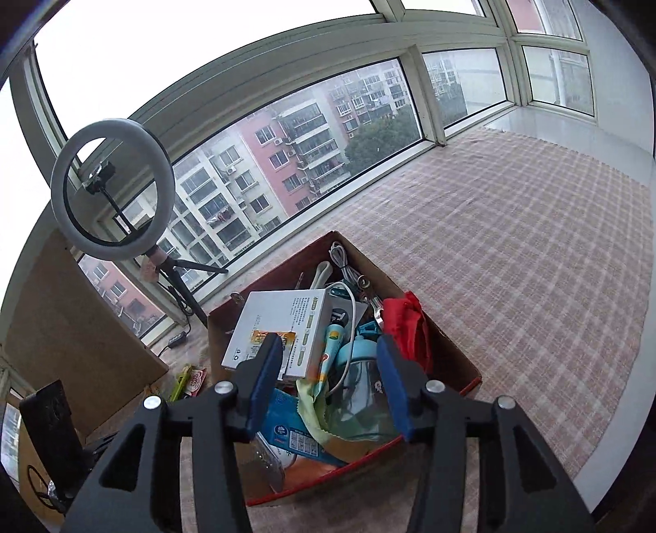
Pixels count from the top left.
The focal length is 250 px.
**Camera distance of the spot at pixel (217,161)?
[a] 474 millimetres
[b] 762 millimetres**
a

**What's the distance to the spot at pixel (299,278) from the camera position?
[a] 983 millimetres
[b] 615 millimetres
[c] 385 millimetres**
c

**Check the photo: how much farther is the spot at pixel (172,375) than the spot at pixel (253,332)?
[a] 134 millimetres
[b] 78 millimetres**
a

